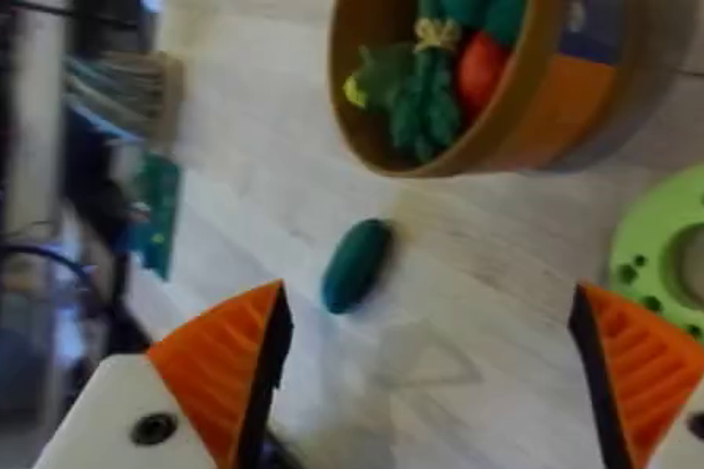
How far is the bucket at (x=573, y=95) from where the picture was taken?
approx. 25.9 cm
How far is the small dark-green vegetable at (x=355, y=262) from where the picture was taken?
approx. 42.8 cm
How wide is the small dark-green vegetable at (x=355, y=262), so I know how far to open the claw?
approx. 4.1 cm
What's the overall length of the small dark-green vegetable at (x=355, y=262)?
approx. 8.1 cm
